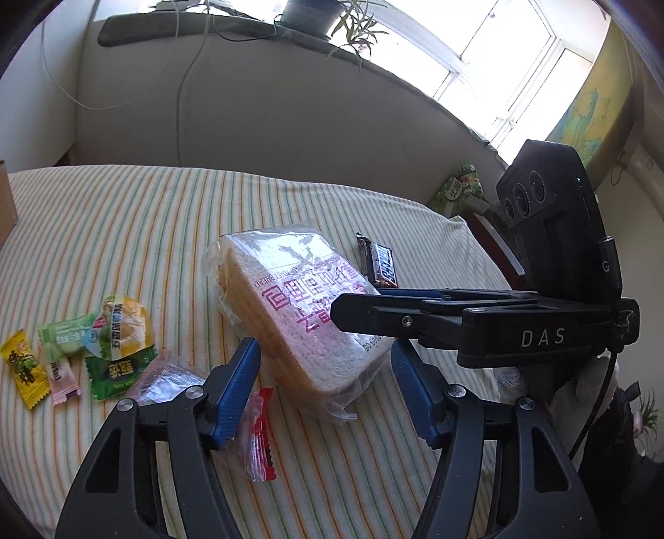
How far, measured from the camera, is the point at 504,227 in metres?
0.974

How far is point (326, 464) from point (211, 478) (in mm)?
96

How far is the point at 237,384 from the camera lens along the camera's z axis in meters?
0.084

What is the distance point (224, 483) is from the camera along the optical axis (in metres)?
0.087

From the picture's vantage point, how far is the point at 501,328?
64 mm

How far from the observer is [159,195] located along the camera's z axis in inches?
7.19

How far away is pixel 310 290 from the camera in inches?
5.26

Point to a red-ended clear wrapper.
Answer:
(259, 435)

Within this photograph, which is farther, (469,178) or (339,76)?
(469,178)

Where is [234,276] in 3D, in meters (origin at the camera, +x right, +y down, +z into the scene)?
(-0.048, 0.000, 0.127)

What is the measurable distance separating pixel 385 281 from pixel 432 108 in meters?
0.657

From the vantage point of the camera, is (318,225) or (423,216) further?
(423,216)

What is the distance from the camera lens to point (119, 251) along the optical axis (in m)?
0.136

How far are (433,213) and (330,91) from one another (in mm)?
373

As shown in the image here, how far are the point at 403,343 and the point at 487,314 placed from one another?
0.133 ft

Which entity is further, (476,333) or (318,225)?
(318,225)

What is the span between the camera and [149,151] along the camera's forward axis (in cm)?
43.1

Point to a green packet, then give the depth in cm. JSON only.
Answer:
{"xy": [457, 191], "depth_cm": 79.5}

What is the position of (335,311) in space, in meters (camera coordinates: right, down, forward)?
(0.004, 0.016, 0.116)
